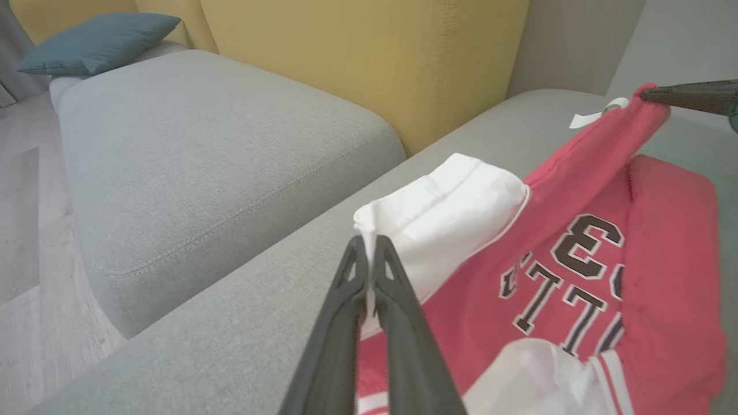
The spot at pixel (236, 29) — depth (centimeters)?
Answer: 92.6 centimeters
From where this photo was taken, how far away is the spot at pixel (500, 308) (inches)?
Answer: 8.3 inches
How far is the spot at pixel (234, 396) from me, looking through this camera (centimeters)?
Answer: 19.0 centimeters
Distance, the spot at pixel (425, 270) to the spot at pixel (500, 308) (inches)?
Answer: 4.9 inches
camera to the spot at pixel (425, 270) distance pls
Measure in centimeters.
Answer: 12.2 centimeters
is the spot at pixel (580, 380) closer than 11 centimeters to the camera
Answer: No
